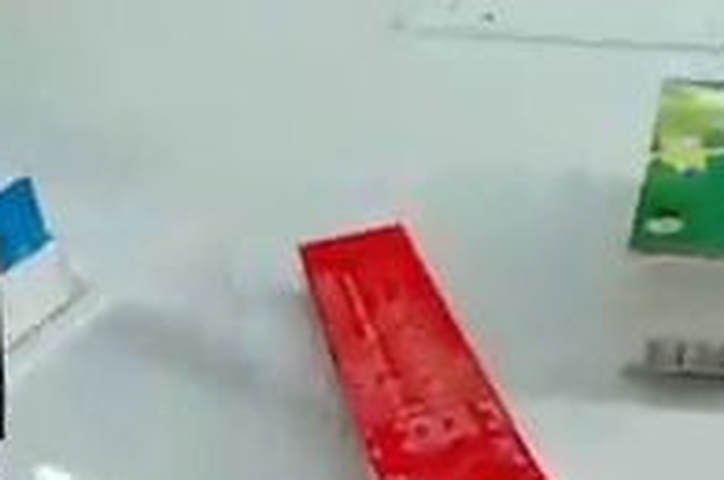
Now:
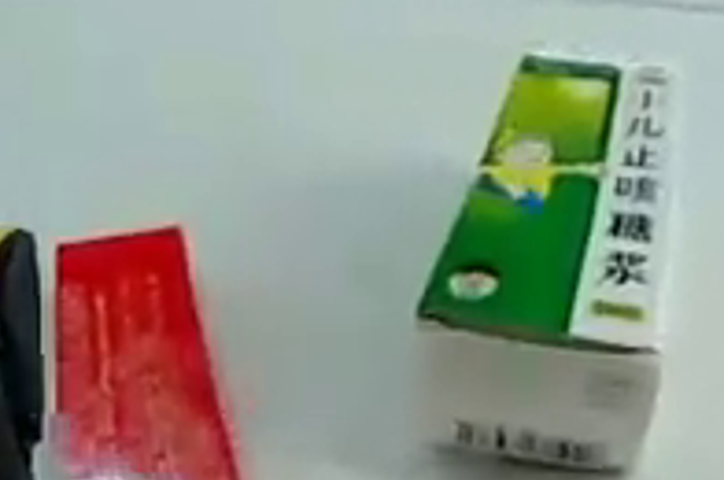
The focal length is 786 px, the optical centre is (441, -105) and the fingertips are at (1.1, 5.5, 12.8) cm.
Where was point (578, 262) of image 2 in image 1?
out of view
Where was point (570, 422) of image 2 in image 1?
out of view
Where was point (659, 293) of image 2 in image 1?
out of view
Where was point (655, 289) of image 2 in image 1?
out of view
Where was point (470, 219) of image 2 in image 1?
[652, 187]
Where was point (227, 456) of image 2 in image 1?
[482, 376]
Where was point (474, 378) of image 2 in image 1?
[664, 300]
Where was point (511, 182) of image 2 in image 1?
[676, 161]
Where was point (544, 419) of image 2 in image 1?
[716, 328]
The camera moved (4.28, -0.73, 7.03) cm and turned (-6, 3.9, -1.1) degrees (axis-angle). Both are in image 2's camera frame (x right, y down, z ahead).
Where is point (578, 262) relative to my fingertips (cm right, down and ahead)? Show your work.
Match in image 1: out of view, so can't triangulate
Depth by eye ~ 15.6 cm
Right of the camera ~ 3.0 cm
Down from the camera ~ 8.0 cm
Offset = (right, down, depth) - fingertips = (3.0, 8.0, 15.6) - (1.1, 5.5, 12.8) = (1.9, 2.5, 2.8) cm
Would the fingertips close on that exact spot? no
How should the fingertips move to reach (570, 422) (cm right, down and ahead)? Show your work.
Match in image 1: out of view, so can't triangulate
Depth by eye ~ 14.2 cm
Right of the camera ~ 2.8 cm
Down from the camera ~ 11.6 cm
Offset = (right, down, depth) - fingertips = (2.8, 11.6, 14.2) - (1.1, 5.5, 12.8) = (1.7, 6.1, 1.4) cm
Would the fingertips close on that exact spot? no
